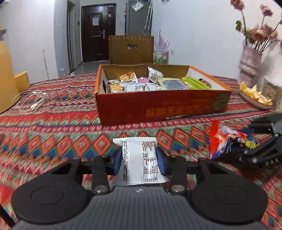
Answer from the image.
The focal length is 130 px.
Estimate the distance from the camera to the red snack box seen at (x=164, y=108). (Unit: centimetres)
24.7 cm.
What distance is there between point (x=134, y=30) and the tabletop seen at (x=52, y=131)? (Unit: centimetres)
286.6 cm.
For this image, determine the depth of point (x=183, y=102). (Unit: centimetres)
25.0 cm.
